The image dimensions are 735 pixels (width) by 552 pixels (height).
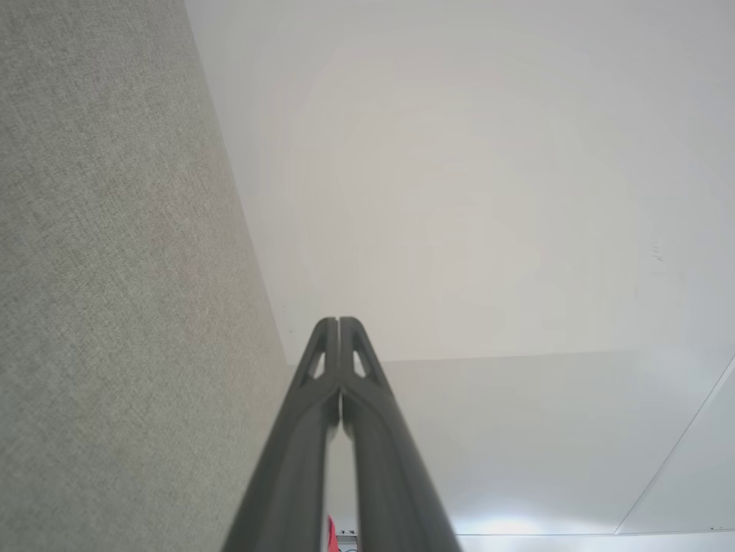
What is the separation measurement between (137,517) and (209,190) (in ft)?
0.729

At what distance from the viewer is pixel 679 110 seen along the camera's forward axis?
1.302ft

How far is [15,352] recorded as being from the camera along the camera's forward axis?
126 millimetres

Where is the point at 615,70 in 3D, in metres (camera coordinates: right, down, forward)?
(0.261, -0.215, 0.392)

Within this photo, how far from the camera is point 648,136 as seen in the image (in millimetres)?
416

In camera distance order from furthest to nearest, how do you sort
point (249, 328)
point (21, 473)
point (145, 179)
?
1. point (249, 328)
2. point (145, 179)
3. point (21, 473)

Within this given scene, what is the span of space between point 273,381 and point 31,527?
29.8 centimetres

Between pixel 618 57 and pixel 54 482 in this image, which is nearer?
pixel 54 482

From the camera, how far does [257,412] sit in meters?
0.363

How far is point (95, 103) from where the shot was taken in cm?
16.9

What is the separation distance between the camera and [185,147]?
0.841 feet

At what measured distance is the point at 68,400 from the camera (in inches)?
5.78

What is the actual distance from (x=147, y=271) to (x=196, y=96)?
0.167m

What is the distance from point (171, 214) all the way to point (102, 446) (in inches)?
5.36

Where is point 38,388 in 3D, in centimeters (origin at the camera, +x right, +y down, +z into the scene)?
(-12.7, 4.4, 13.4)

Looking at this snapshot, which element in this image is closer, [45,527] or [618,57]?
[45,527]

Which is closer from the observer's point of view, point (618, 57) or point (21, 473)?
point (21, 473)

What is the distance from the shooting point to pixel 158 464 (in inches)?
8.11

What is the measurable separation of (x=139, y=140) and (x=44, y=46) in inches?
2.55

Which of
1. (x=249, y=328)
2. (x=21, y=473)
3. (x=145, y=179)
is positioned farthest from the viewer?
(x=249, y=328)

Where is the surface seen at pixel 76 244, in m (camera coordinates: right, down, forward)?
(-0.128, -0.014, 0.154)

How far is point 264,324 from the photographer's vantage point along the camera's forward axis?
421 millimetres

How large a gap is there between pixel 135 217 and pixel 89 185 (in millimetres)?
33
